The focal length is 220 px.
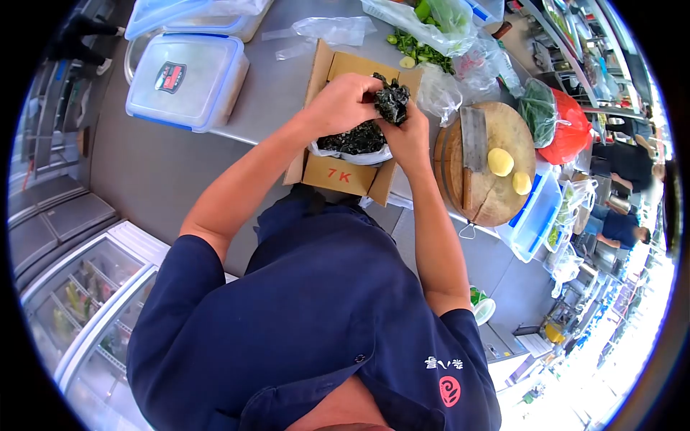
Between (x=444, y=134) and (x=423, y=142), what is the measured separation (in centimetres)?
37.0

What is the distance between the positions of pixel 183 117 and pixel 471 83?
2.712 feet

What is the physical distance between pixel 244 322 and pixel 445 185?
0.628 m

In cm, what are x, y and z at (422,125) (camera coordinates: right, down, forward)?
(11.9, -12.5, 30.0)

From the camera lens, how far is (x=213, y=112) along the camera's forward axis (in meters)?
0.419

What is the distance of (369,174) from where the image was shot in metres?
0.537

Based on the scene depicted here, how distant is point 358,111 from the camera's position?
0.263 meters

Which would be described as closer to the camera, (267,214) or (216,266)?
(216,266)

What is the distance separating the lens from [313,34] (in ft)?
1.553

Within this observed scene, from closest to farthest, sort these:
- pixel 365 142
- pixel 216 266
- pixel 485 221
pixel 216 266 < pixel 365 142 < pixel 485 221

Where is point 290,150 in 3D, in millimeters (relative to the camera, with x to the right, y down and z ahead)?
(-70, -77, 279)

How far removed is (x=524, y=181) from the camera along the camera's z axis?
0.537m

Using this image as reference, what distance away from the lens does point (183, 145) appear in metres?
2.001

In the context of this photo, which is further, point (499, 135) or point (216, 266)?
point (499, 135)

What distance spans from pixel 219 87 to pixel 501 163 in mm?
768

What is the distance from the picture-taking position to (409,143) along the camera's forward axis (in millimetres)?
305

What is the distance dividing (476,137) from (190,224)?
0.702 meters

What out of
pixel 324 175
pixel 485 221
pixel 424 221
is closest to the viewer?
pixel 424 221

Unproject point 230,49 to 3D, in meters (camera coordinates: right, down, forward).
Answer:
(-0.268, -0.378, 0.369)

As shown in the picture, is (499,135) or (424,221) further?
(499,135)

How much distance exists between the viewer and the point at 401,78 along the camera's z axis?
18.99 inches

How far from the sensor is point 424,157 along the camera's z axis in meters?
0.312

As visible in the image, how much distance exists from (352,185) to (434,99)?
32.9cm
